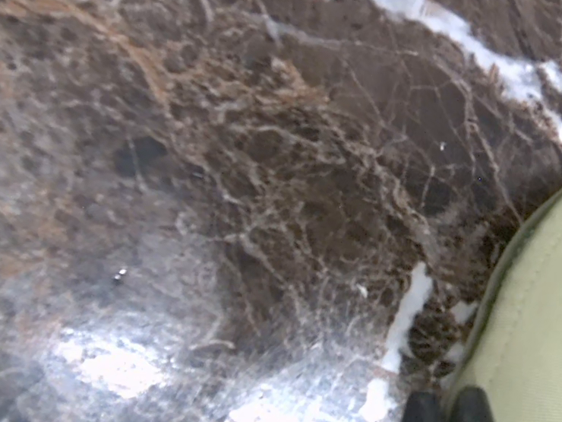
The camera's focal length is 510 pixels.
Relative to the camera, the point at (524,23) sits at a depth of 113 millimeters.
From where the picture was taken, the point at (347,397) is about 134 millimeters away.
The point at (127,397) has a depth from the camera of 133 millimeters.
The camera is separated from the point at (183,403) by 134 millimeters.
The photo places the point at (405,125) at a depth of 120 millimeters.
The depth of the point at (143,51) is 118 millimeters.
